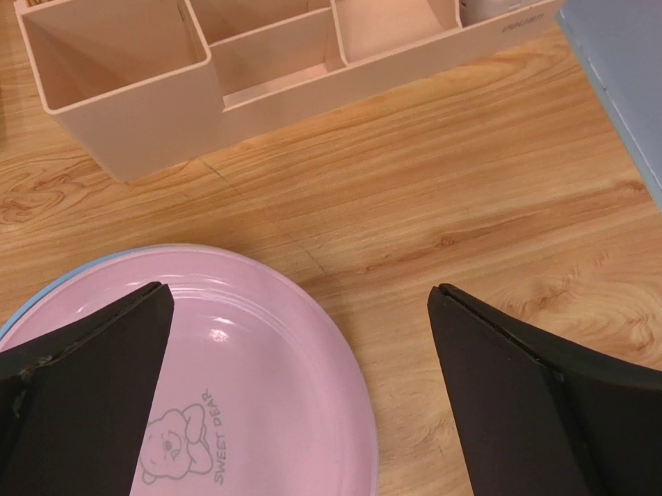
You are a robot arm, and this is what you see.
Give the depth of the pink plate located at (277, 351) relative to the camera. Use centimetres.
26.5
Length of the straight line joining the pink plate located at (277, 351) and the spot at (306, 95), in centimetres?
16.0
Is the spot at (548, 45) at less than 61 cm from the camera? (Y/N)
Y
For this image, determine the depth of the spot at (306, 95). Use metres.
0.281
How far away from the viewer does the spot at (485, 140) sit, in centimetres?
31.7
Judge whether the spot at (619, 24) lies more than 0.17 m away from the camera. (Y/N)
Y
